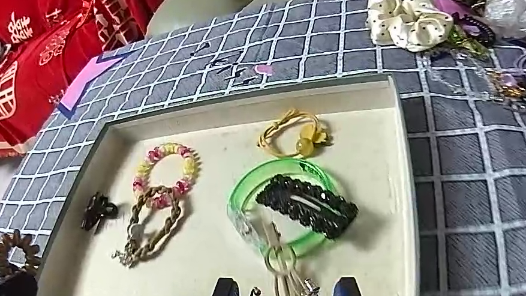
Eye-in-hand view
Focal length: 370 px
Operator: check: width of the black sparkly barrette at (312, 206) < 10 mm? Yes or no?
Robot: No
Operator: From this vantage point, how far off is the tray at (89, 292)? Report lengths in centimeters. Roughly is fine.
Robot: Roughly 27 cm.
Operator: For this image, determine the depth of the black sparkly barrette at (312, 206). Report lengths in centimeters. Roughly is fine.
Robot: 24 cm from the camera.
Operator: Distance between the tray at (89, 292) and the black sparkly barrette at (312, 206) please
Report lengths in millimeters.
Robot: Best guess: 197 mm.
